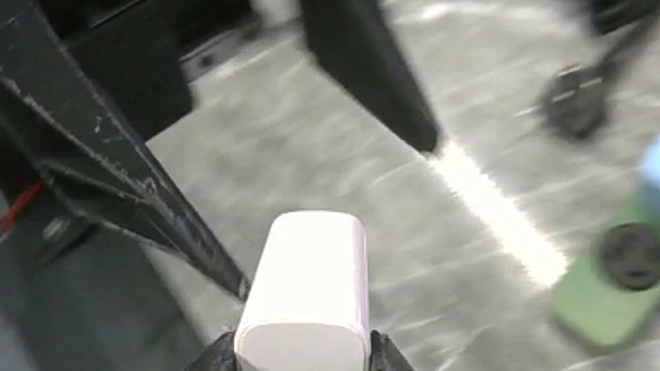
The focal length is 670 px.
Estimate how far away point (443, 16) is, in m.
0.456
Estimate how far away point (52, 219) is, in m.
0.514
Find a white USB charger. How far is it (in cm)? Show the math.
Position in the image: (303, 334)
Endpoints: (236, 359), (368, 359)
Size in the image = 368 - 236 = 132 px
True size: about 2.5 cm
Distance from the camera = focal length * true size / size in the image = 670 * 2.5 / 132 = 12.7 cm
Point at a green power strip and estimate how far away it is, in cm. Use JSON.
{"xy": [595, 308], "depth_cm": 34.8}
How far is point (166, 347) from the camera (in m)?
0.459
